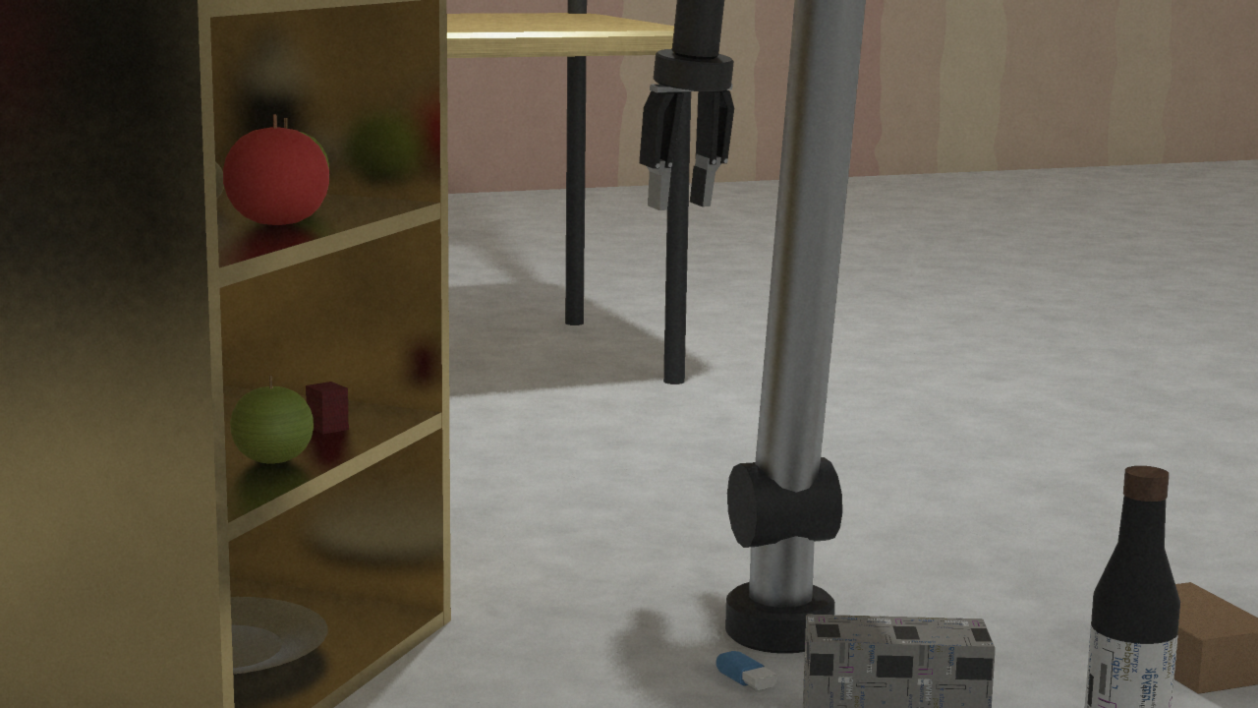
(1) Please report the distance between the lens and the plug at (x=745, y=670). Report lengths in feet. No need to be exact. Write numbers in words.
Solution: five feet
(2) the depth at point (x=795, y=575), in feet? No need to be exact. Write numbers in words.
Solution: five feet
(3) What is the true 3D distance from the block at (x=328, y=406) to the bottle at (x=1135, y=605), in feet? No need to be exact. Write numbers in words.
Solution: two feet
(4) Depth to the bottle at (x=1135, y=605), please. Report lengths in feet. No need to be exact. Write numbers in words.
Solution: four feet
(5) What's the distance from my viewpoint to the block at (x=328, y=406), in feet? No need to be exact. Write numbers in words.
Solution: five feet
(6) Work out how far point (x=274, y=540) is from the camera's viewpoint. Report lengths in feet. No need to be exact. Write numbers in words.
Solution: six feet
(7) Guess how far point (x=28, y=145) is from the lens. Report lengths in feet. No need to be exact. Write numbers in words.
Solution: four feet
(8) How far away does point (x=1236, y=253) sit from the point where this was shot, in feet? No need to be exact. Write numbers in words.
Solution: twelve feet
